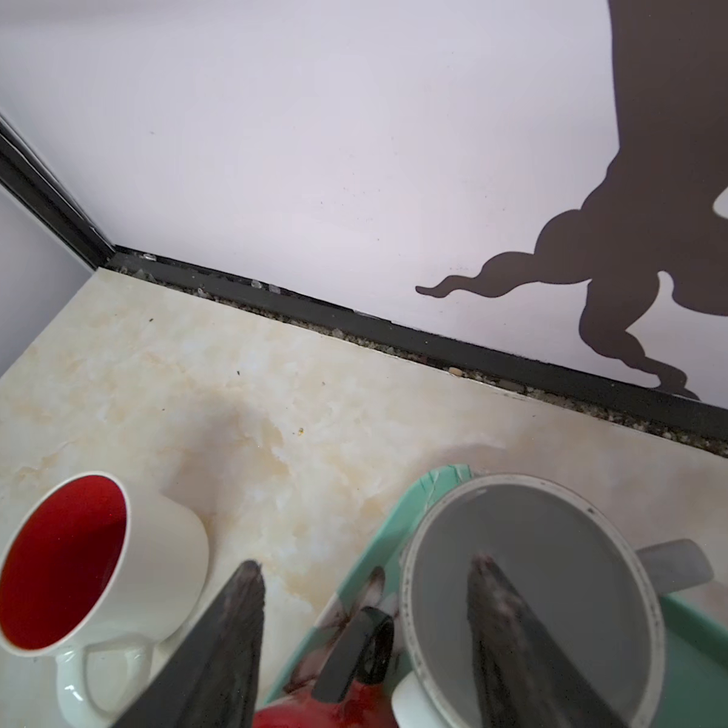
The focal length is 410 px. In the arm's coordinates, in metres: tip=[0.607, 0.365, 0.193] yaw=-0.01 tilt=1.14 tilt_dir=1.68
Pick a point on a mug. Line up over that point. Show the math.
Mug: at (93, 544)
Going straight down, the gripper lands at: (404, 614)
Offset right in the picture ≈ -0.213 m
Offset up in the picture ≈ 0.050 m
Picture right, in the arm's axes = (cos(yaw), sin(yaw)) = (cos(-0.01), sin(-0.01)) = (1.000, -0.010)
Picture up, in the arm's axes = (-sin(yaw), cos(yaw)) = (0.010, 1.000)
Move = offset right * picture right + offset up * picture up = -0.213 * (1.000, -0.010) + 0.050 * (0.010, 1.000) = (-0.212, 0.052) m
Goal = tip + move = (0.607, 0.365) + (-0.212, 0.052) = (0.395, 0.417) m
Distance to move = sqrt((-0.212)^2 + 0.052^2) = 0.218 m
Lined up before moving (within 0.02 m)? 0.218 >= 0.02, so no
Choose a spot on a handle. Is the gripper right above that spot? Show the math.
Handle: at (73, 680)
Going straight down, the gripper lands at: (404, 614)
Offset right in the picture ≈ -0.178 m
Offset up in the picture ≈ -0.016 m
Picture right, in the arm's axes = (cos(yaw), sin(yaw)) = (cos(-0.01), sin(-0.01)) = (1.000, -0.010)
Picture up, in the arm's axes = (-sin(yaw), cos(yaw)) = (0.010, 1.000)
Move = offset right * picture right + offset up * picture up = -0.178 * (1.000, -0.010) + (-0.016) * (0.010, 1.000) = (-0.178, -0.014) m
Goal = tip + move = (0.607, 0.365) + (-0.178, -0.014) = (0.429, 0.351) m
Distance to move = sqrt((-0.178)^2 + (-0.014)^2) = 0.179 m
Lined up (within 0.02 m)? 0.179 >= 0.02, so no
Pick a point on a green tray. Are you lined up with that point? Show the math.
Green tray: at (725, 688)
Going straight down, the gripper lands at: (404, 614)
Offset right in the picture ≈ 0.126 m
Offset up in the picture ≈ -0.017 m
Picture right, in the arm's axes = (cos(yaw), sin(yaw)) = (cos(-0.01), sin(-0.01)) = (1.000, -0.010)
Picture up, in the arm's axes = (-sin(yaw), cos(yaw)) = (0.010, 1.000)
Move = offset right * picture right + offset up * picture up = 0.126 * (1.000, -0.010) + (-0.017) * (0.010, 1.000) = (0.126, -0.018) m
Goal = tip + move = (0.607, 0.365) + (0.126, -0.018) = (0.733, 0.347) m
Distance to move = sqrt(0.126^2 + (-0.018)^2) = 0.127 m
Lined up (within 0.02 m)? 0.127 >= 0.02, so no
